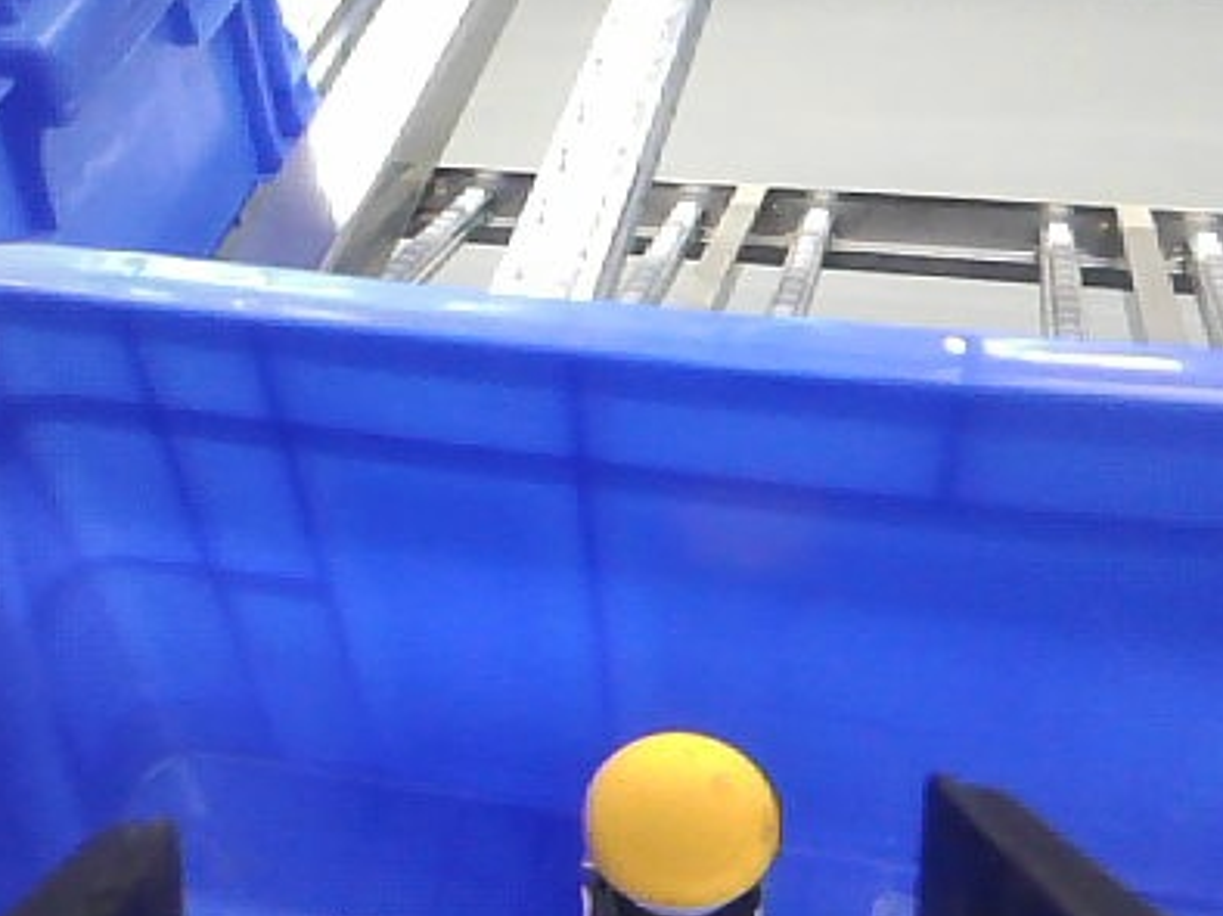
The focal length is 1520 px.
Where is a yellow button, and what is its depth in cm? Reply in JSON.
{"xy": [684, 815], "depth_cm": 29.2}
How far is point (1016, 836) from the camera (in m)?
0.104
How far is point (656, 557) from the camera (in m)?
0.304
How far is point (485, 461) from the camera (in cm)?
29.6
